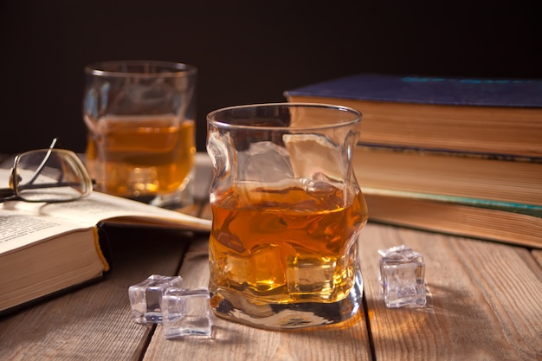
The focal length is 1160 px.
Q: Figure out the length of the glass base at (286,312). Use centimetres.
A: 7.5 cm or so.
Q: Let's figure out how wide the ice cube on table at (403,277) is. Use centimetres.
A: Close to 2.5 cm.
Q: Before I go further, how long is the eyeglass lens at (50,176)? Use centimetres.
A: It's 4.7 cm long.
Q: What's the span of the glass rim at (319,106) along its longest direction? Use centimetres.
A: I'd say 8.1 cm.
